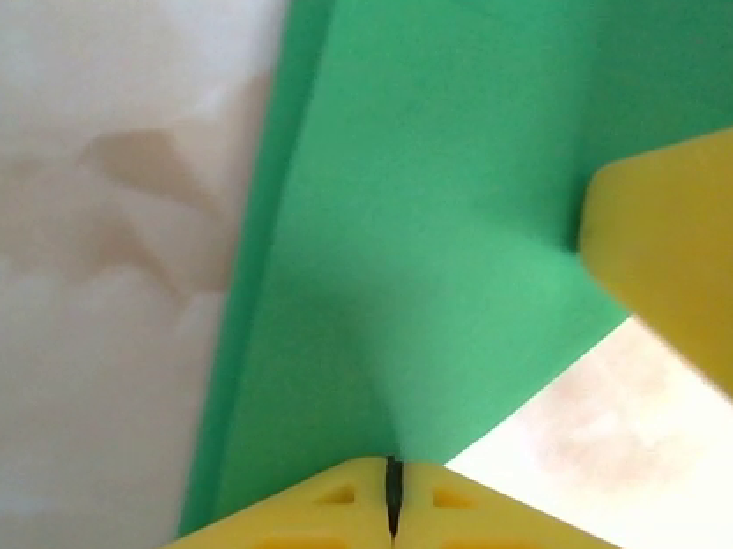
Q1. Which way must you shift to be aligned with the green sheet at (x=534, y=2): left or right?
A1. right

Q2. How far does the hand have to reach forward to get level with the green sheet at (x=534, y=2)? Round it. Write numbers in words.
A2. three centimetres

